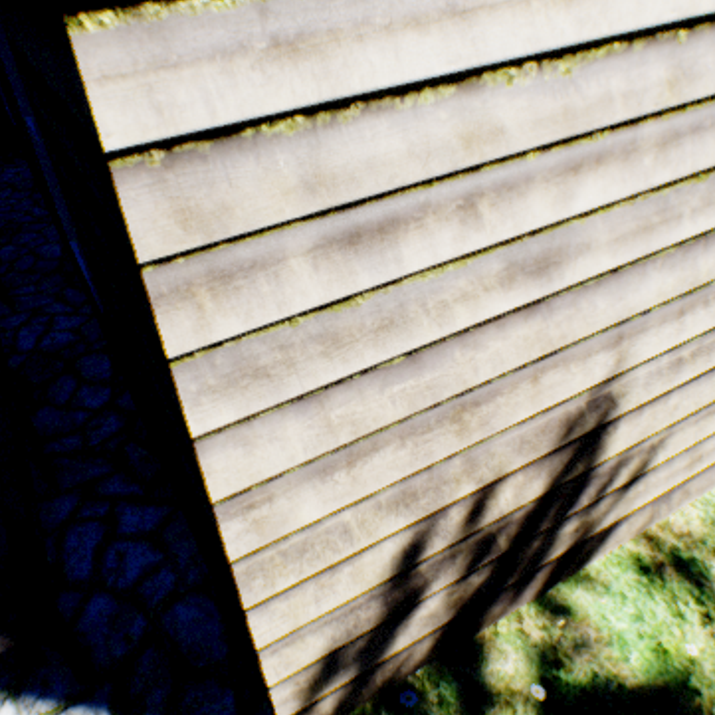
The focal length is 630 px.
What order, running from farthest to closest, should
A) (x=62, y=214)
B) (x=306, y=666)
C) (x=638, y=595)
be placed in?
(x=62, y=214)
(x=638, y=595)
(x=306, y=666)

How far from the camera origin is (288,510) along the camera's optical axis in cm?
181

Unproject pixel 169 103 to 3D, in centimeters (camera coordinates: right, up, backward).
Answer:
(-34, 46, -113)

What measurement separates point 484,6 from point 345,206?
20.1 inches

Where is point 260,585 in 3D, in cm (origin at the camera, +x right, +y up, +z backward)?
(-29, -69, -190)

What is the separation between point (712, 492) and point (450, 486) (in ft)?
6.45

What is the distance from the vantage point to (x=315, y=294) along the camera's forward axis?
4.90ft

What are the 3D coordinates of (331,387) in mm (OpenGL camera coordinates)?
(-70, -78, -1662)

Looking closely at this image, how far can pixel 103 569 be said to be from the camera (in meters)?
3.22

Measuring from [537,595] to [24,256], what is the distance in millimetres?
5957

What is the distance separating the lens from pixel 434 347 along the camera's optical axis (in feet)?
5.86

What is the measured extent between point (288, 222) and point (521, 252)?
0.73 meters

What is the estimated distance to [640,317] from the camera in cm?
224

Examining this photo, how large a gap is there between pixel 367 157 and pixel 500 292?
0.63m

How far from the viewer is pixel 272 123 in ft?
4.08

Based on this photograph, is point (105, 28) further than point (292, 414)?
No

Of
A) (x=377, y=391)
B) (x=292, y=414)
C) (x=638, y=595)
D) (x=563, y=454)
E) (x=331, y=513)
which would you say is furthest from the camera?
(x=638, y=595)

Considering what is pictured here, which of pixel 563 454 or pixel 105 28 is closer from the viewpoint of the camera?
pixel 105 28

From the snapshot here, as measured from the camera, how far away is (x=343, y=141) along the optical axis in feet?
4.40

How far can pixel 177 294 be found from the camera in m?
1.32

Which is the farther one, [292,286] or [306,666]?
[306,666]

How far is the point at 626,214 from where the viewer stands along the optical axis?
76.0 inches

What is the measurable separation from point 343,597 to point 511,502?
73 centimetres
